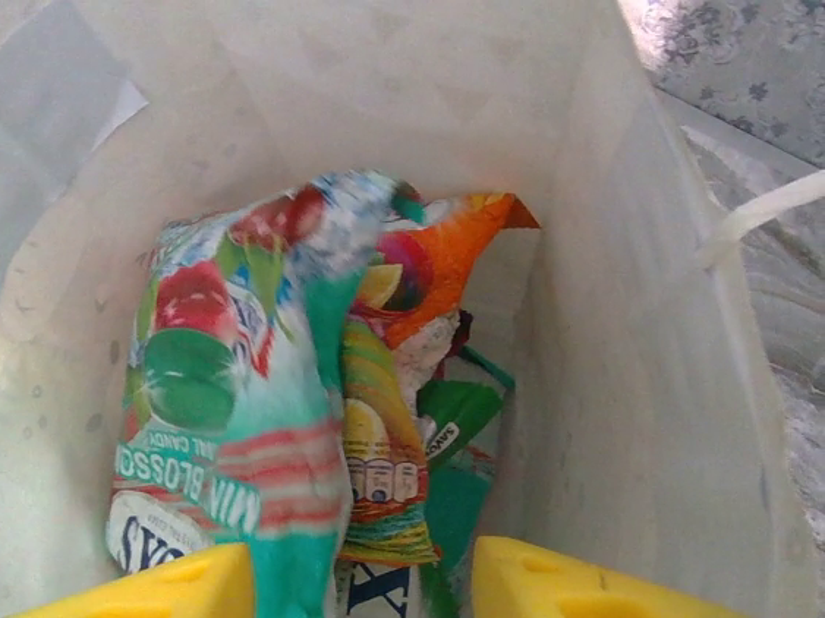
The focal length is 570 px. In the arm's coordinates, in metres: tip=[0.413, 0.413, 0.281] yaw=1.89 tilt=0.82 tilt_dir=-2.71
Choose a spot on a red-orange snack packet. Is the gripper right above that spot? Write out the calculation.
Red-orange snack packet: pixel (422, 262)
Going straight down, the gripper lands at: (396, 570)
Offset right in the image ≈ 0.013 m
Offset up in the image ≈ 0.097 m
Image right, in the arm's axes = (cos(yaw), sin(yaw)) = (cos(1.89), sin(1.89)) = (-0.314, 0.949)
Image up, in the arm's axes = (-sin(yaw), cos(yaw)) = (-0.949, -0.314)
Move = offset right · image right + offset up · image up = 0.013 · (-0.314, 0.949) + 0.097 · (-0.949, -0.314) = (-0.096, -0.018) m
New position = tip + move = (0.413, 0.413) + (-0.096, -0.018) = (0.317, 0.395) m
Length of the move = √((-0.096)² + (-0.018)²) = 0.098 m
Lined up (within 0.02 m)? 0.098 ≥ 0.02, so no
